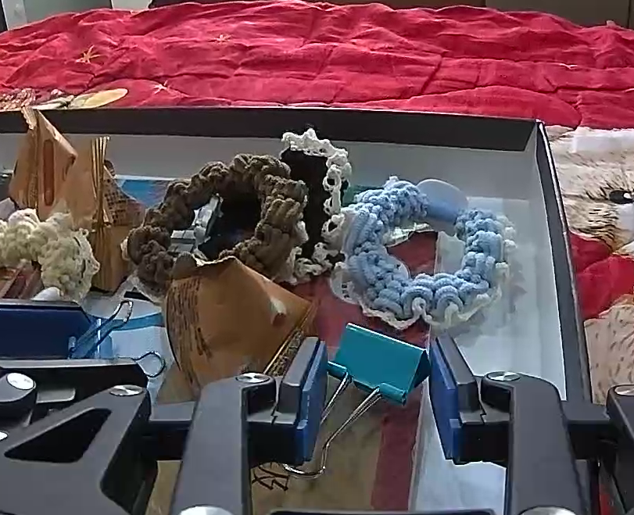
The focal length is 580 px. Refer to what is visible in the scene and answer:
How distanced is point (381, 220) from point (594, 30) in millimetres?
362

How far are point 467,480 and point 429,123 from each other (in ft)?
0.518

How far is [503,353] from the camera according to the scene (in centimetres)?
17.9

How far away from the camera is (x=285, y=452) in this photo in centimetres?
9.3

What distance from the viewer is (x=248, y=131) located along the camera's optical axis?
27.2 cm

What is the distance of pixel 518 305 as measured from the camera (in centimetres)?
19.0

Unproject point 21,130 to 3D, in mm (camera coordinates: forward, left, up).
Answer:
(308, 177, 71)

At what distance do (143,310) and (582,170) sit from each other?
0.215 meters

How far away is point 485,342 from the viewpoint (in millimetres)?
184

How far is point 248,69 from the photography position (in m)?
0.417

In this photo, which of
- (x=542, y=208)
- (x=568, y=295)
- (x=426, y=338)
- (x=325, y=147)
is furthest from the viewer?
(x=325, y=147)

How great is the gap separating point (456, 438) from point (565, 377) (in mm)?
61

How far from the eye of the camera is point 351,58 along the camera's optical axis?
15.88 inches

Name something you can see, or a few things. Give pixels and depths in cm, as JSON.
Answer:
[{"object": "tray", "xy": [559, 266], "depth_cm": 17.2}, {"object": "teal binder clip", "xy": [380, 364], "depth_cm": 15.1}]

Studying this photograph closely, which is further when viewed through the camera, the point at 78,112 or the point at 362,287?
the point at 78,112

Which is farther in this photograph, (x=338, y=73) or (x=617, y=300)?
(x=338, y=73)

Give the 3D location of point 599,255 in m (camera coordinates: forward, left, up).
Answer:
(0.220, -0.115, -0.001)

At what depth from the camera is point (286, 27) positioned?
1.564 feet
